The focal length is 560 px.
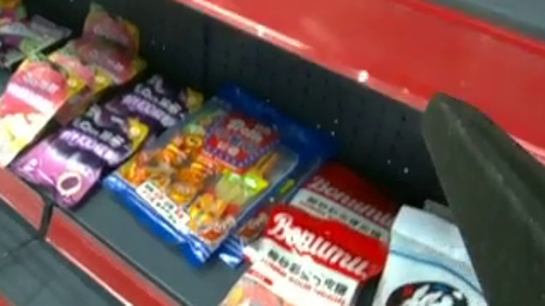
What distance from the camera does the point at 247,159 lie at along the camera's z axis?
0.690m

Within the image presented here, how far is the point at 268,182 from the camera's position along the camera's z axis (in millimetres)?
672

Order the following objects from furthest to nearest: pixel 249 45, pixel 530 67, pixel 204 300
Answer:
pixel 249 45 → pixel 204 300 → pixel 530 67

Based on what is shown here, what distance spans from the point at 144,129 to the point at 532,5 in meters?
0.564

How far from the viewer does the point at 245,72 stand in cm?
76.8

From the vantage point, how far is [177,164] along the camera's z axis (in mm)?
670

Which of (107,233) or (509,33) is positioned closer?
(509,33)

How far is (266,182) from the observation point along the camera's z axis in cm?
67.1

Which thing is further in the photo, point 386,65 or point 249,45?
point 249,45

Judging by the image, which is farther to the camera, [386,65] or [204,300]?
[204,300]

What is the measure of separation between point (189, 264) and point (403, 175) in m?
0.283

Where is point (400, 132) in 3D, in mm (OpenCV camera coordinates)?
(142, -24, 691)

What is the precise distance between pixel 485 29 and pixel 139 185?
0.483 metres

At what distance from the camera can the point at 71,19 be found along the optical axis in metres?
0.931

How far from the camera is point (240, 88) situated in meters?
0.774

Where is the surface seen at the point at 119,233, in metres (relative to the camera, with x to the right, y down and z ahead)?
(-0.174, 0.092, 0.631)

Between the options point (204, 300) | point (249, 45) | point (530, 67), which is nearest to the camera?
point (530, 67)

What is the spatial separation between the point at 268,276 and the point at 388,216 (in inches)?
7.04

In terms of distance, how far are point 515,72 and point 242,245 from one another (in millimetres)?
442

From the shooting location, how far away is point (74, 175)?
26.10 inches

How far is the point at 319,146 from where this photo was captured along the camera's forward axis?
73.0cm

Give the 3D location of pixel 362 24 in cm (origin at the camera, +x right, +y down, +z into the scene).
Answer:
(3.6, -5.3, 24.5)

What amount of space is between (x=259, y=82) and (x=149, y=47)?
0.668ft
